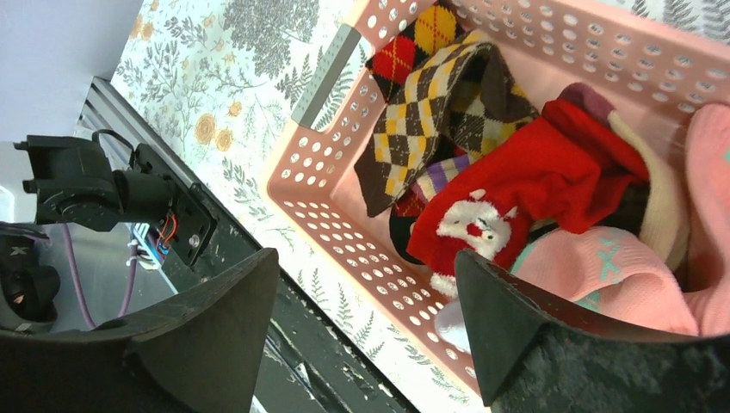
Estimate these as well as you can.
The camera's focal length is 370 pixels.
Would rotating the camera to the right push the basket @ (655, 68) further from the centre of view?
no
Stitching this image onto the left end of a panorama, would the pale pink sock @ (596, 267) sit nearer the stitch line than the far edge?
yes
